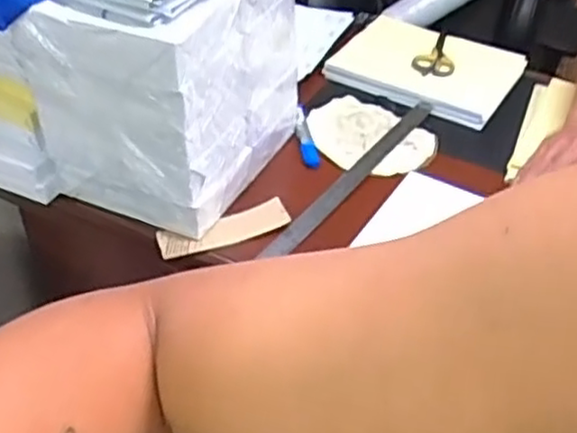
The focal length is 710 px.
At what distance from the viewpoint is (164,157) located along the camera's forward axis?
0.81m

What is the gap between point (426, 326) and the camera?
18.9 centimetres

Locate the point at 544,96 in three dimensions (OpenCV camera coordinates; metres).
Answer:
(0.405, -0.190, 1.121)

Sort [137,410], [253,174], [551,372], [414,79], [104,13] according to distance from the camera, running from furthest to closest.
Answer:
[414,79] > [253,174] > [104,13] > [137,410] > [551,372]

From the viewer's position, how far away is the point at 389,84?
114.4 cm

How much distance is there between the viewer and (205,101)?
0.80 m

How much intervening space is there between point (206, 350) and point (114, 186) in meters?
0.68

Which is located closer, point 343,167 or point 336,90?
point 343,167

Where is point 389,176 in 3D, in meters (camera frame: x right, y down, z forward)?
(0.143, -0.057, 1.005)

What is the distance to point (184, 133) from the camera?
30.73 inches

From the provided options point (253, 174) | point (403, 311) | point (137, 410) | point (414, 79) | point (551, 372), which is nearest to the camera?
point (551, 372)

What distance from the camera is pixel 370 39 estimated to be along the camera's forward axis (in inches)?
46.76

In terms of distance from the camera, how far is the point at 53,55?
782 millimetres

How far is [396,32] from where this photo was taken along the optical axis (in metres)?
1.20

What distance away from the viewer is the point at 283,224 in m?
0.91

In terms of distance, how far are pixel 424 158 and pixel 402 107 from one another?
0.13 metres

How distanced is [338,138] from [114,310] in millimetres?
795

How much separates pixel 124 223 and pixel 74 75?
211mm

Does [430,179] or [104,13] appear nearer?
[104,13]

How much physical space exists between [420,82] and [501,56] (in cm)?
14.6

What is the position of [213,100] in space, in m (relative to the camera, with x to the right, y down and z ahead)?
(-0.086, -0.132, 0.813)

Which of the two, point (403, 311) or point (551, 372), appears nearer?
point (551, 372)

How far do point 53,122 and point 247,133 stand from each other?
0.774ft
